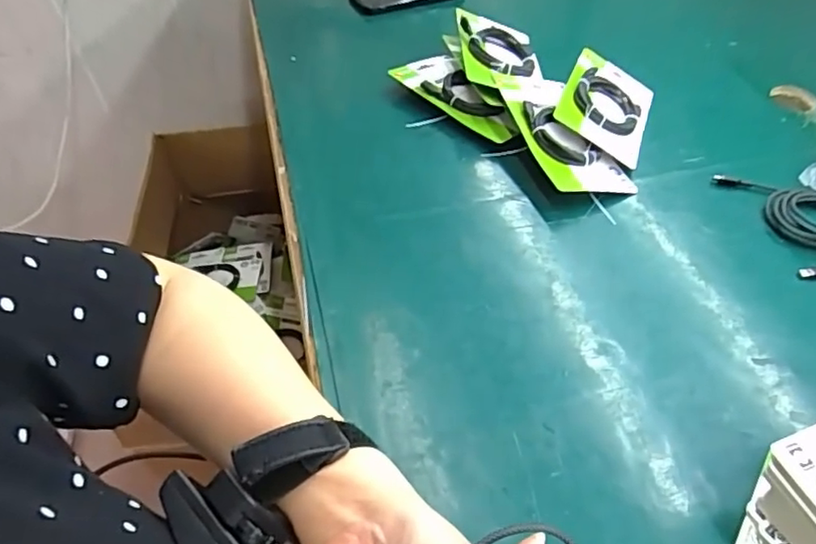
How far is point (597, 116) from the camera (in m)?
0.641
